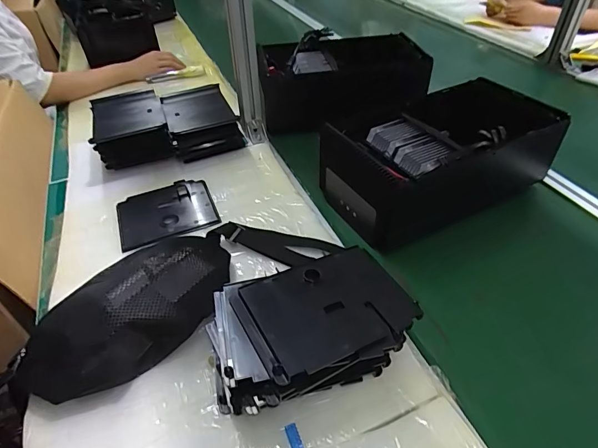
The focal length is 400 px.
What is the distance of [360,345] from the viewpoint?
401mm

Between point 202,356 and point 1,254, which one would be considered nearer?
point 202,356

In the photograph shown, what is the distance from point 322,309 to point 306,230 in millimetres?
220

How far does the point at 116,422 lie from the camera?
438mm

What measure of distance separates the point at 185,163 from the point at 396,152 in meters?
0.417

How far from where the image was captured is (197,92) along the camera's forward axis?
2.929 feet

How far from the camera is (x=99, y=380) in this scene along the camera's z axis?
0.439 m

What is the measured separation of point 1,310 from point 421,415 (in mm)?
563

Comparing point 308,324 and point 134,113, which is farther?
point 134,113

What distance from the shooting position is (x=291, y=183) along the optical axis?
743 mm

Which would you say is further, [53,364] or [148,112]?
[148,112]

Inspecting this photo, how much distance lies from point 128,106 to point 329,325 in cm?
66.6

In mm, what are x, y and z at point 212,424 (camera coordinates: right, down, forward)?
(-92, 213, 428)

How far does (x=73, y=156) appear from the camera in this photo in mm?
843

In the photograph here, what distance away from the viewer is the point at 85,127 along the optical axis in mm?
973

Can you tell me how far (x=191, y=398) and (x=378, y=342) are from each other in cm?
21.6

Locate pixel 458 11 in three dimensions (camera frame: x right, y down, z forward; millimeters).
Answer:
(629, -835, 1586)

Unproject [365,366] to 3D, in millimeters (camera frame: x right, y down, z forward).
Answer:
(71, 154, 434)

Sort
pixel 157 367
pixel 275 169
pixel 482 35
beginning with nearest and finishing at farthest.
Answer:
pixel 157 367 → pixel 275 169 → pixel 482 35

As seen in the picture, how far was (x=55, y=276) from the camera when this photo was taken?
61.2cm

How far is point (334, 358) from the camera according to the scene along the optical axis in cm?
38.6

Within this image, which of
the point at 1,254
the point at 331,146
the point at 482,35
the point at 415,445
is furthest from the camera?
the point at 482,35

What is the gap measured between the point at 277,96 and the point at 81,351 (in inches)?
23.58
